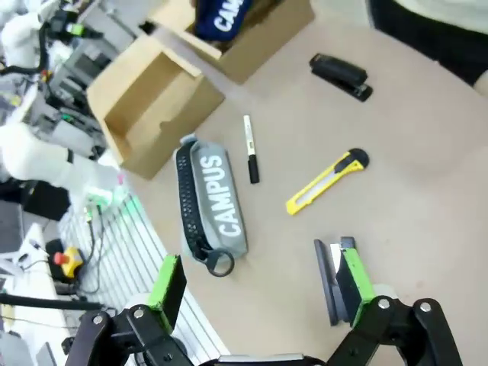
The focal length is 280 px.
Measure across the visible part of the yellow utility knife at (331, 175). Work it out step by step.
Actual size ≈ 14.6 cm
Endpoints: (286, 205), (366, 153)
Apparent size = sqrt((366 - 286)^2 + (205 - 153)^2) = 95 px
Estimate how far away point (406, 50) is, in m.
0.405
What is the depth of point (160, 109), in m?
0.635
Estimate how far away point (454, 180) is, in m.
0.318
